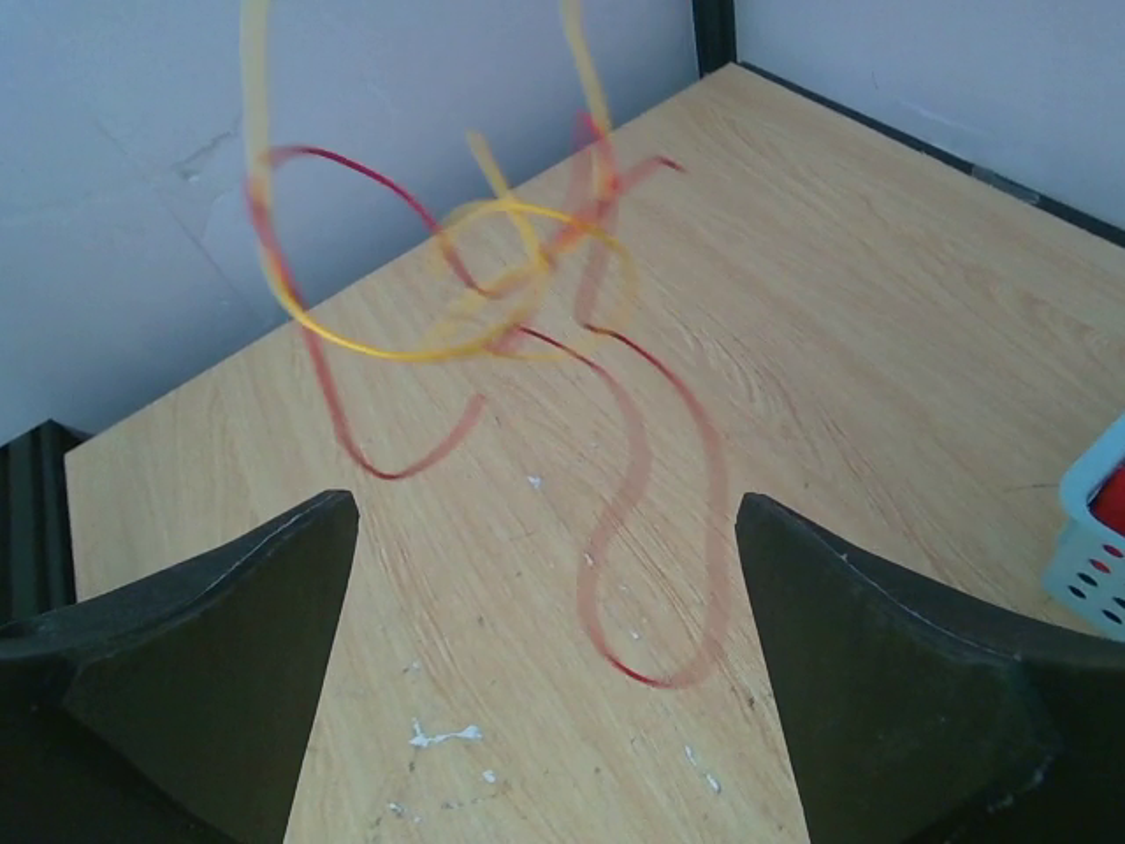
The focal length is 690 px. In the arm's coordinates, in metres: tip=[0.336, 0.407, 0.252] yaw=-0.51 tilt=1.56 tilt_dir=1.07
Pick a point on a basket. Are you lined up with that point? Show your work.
Basket: at (1083, 579)
Going straight down, the gripper lands at: (691, 766)
Offset right in the image ≈ 0.181 m
Offset up in the image ≈ 0.055 m
Image right, in the arm's axes = (cos(yaw), sin(yaw)) = (cos(-0.51), sin(-0.51)) = (0.873, -0.488)
Image up, in the arm's axes = (-sin(yaw), cos(yaw)) = (0.488, 0.873)
Move = offset right × image right + offset up × image up = 0.181 × (0.873, -0.488) + 0.055 × (0.488, 0.873) = (0.185, -0.040) m
Goal = tip + move = (0.336, 0.407) + (0.185, -0.040) = (0.521, 0.367) m
Length of the move = √(0.185² + (-0.040)²) = 0.189 m
Lined up (within 0.02 m)? 0.189 ≥ 0.02, so no
